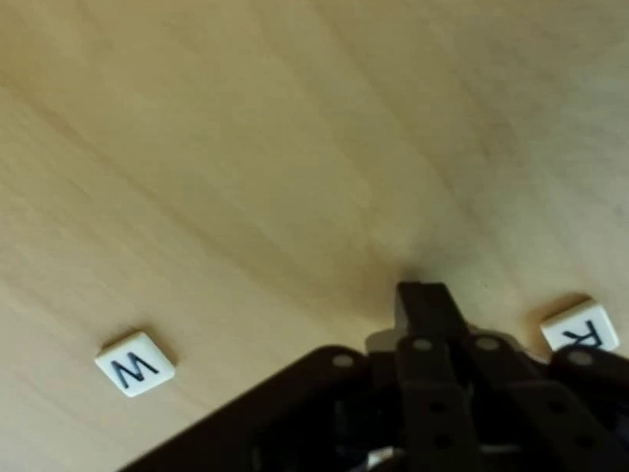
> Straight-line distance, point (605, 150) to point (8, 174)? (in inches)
Just about 6.4in.
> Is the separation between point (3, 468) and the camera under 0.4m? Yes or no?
Yes.
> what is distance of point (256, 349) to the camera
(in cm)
Roughly 18.3cm from the viewpoint.
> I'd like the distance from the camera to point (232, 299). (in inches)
The camera is 6.9in from point (232, 299).
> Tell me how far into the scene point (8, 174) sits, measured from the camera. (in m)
Roughly 0.159m from the viewpoint.
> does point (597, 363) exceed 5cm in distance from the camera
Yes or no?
Yes.
